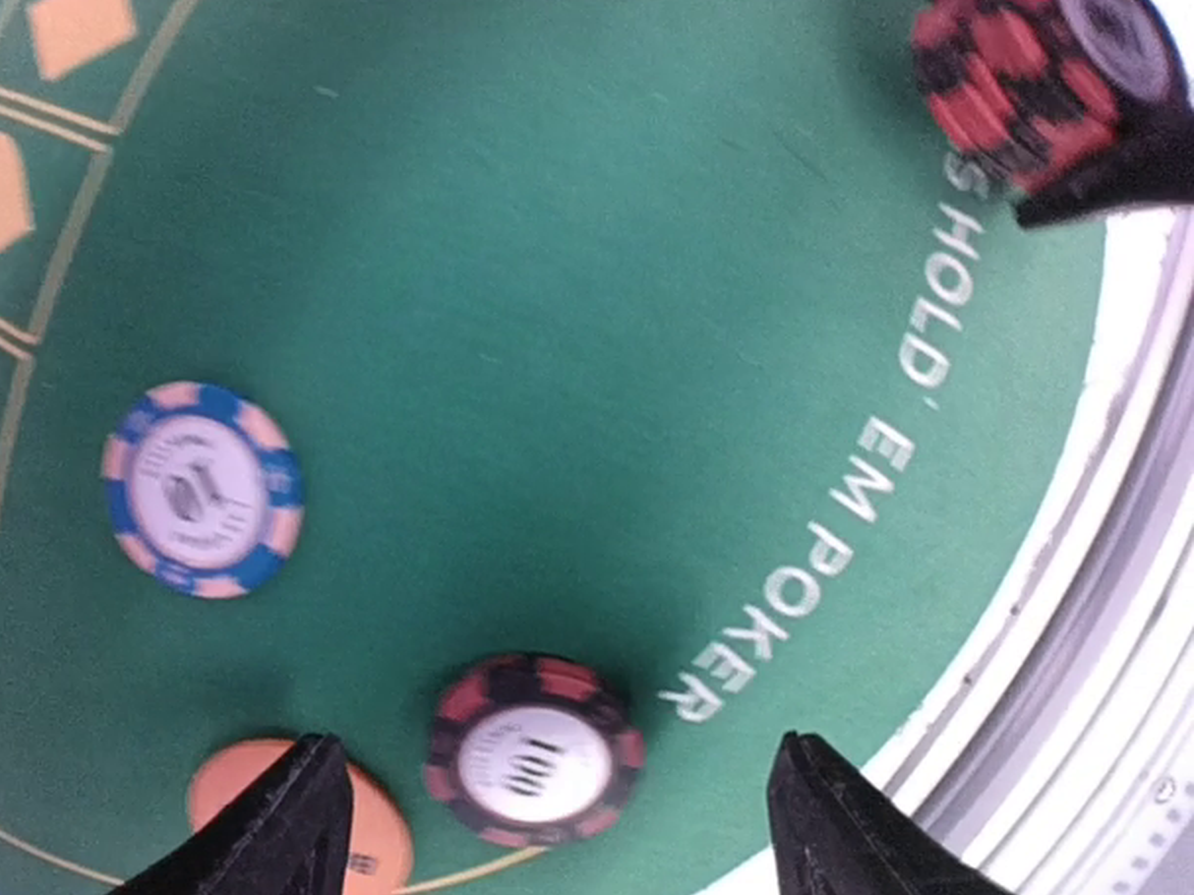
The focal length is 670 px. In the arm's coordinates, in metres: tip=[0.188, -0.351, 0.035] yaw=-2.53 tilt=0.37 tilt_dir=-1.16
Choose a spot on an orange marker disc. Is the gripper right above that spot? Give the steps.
Orange marker disc: pixel (378, 836)
Where the gripper would land: (554, 720)
Offset right in the image ≈ -0.036 m
Offset up in the image ≈ -0.034 m
Image right, in the arm's axes = (cos(yaw), sin(yaw)) = (cos(-2.53), sin(-2.53)) = (-0.819, -0.574)
Image up, in the arm's axes = (-sin(yaw), cos(yaw)) = (0.574, -0.819)
Move = offset right × image right + offset up × image up = -0.036 × (-0.819, -0.574) + (-0.034) × (0.574, -0.819) = (0.010, 0.049) m
New position = tip + move = (0.188, -0.351) + (0.010, 0.049) = (0.198, -0.302) m
Distance to move = √(0.010² + 0.049²) = 0.050 m
Lined up (within 0.02 m)? 0.050 ≥ 0.02, so no
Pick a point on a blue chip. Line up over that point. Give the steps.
Blue chip: pixel (201, 486)
Where the gripper would land: (554, 720)
Offset right in the image ≈ -0.063 m
Offset up in the image ≈ 0.041 m
Image right, in the arm's axes = (cos(yaw), sin(yaw)) = (cos(-2.53), sin(-2.53)) = (-0.819, -0.574)
Image up, in the arm's axes = (-sin(yaw), cos(yaw)) = (0.574, -0.819)
Move = offset right × image right + offset up × image up = -0.063 × (-0.819, -0.574) + 0.041 × (0.574, -0.819) = (0.075, 0.003) m
New position = tip + move = (0.188, -0.351) + (0.075, 0.003) = (0.263, -0.348) m
Distance to move = √(0.075² + 0.003²) = 0.075 m
Already lined up (within 0.02 m)? 0.075 ≥ 0.02, so no
